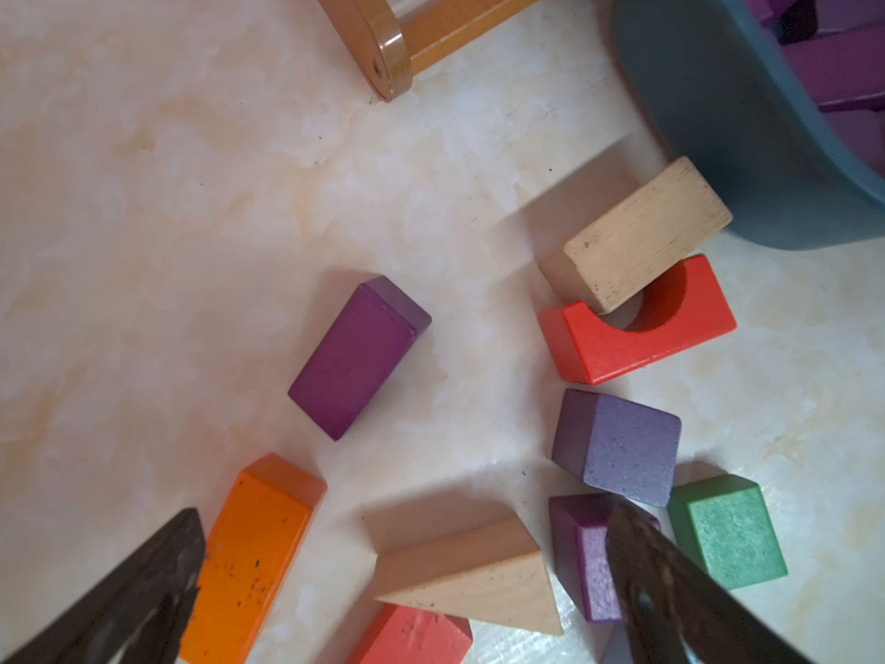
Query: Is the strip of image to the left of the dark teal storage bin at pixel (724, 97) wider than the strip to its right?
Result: yes
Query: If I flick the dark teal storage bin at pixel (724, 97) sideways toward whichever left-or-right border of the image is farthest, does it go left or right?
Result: left
